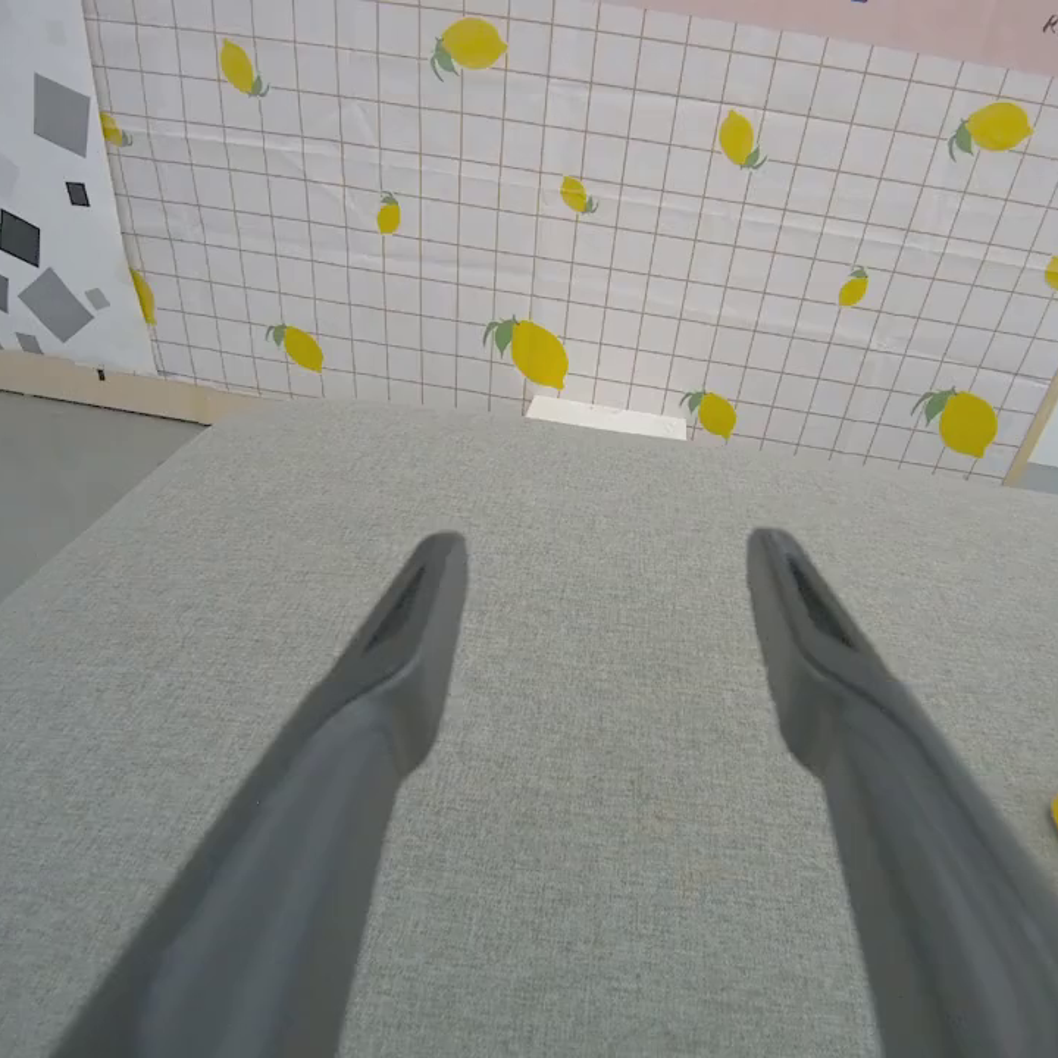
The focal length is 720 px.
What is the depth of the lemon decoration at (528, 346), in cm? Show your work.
Actual size ≈ 11.8 cm
Edge pixels: (497, 320), (565, 377)
Size in pixels = √((565 - 497)² + (377 - 320)²) = 89 px
Depth = focal length × actual size / size in pixels = 720 × 11.8 / 89 = 95.5 cm
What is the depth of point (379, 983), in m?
0.198
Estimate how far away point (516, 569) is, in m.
0.342
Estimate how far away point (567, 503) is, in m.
0.396
